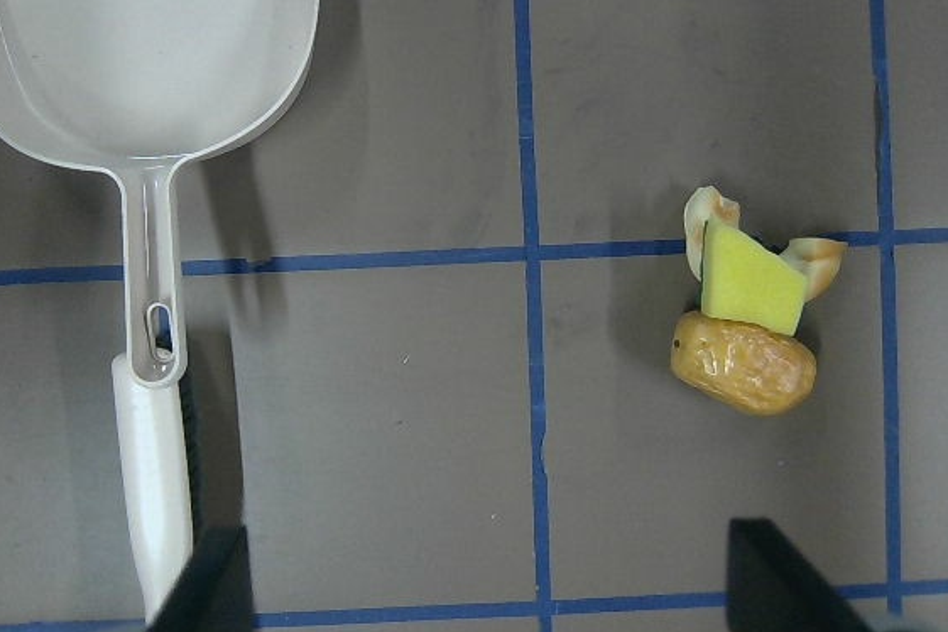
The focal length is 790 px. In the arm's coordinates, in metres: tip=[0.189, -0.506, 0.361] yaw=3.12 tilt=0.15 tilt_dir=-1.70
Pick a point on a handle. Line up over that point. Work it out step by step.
Handle: at (147, 413)
Where the gripper would land: (443, 372)
Error right in the picture ≈ -0.176 m
Error up in the picture ≈ -0.014 m
Picture right, in the arm's axes = (cos(yaw), sin(yaw)) = (cos(3.12), sin(3.12)) = (-1.000, 0.022)
Picture up, in the arm's axes = (-sin(yaw), cos(yaw)) = (-0.022, -1.000)
Move = error right × picture right + error up × picture up = -0.176 × (-1.000, 0.022) + (-0.014) × (-0.022, -1.000) = (0.176, 0.010) m
New position = tip + move = (0.189, -0.506) + (0.176, 0.010) = (0.365, -0.496) m
Length of the move = √(0.176² + 0.010²) = 0.176 m
Lined up to begin with (within 0.02 m)? 0.176 ≥ 0.02, so no
